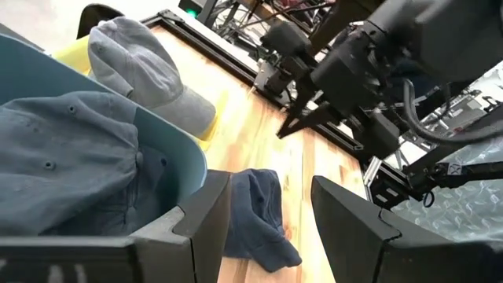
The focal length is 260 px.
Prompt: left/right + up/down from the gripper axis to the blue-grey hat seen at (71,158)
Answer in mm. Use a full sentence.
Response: The gripper should go 165 millimeters to the left and 29 millimeters down.

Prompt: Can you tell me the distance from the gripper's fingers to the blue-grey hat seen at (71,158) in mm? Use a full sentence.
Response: The distance from the fingertips to the blue-grey hat seen at (71,158) is 195 millimeters.

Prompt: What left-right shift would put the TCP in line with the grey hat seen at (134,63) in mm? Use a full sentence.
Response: The side-to-side move that centers the gripper on the grey hat seen at (134,63) is 187 millimeters to the left.

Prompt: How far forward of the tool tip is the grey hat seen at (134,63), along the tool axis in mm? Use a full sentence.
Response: Along where the gripper points, the separation between its tips and the grey hat seen at (134,63) is 297 millimeters.

